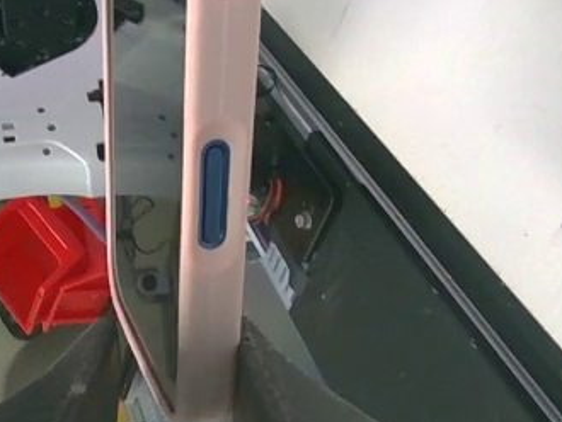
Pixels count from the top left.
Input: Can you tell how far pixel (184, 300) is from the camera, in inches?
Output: ~4.8 in
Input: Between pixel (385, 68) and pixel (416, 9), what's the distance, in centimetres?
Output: ~4.1 cm
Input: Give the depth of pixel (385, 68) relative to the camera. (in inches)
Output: ~17.4 in
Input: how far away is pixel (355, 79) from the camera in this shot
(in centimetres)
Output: ~46.8 cm
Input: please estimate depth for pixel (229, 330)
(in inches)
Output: ~5.0 in
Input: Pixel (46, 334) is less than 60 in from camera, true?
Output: No
